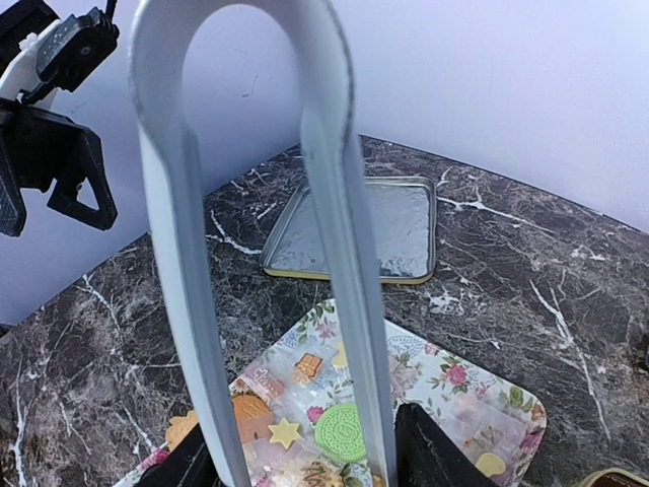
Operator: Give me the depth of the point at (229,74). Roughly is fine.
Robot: Approximately 0.53 m.
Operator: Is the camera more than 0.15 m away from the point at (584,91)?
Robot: Yes.
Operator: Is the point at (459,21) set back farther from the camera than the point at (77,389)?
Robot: Yes.
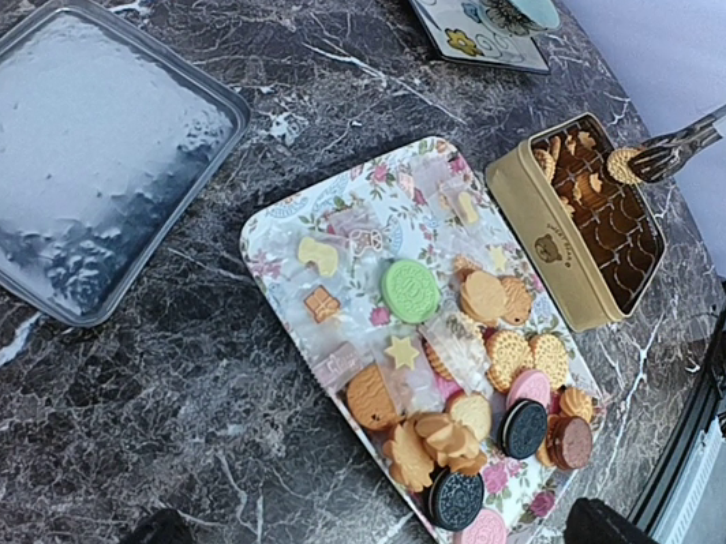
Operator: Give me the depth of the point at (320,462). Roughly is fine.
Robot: Approximately 0.26 m.
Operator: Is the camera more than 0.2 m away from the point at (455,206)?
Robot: Yes.
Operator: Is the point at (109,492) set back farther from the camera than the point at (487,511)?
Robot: No.
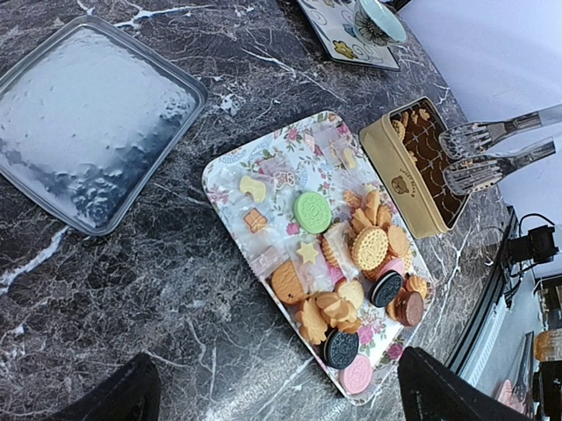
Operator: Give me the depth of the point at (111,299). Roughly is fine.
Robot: Approximately 0.20 m.
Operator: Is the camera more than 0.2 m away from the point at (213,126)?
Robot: Yes.
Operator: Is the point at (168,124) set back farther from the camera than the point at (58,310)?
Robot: Yes.
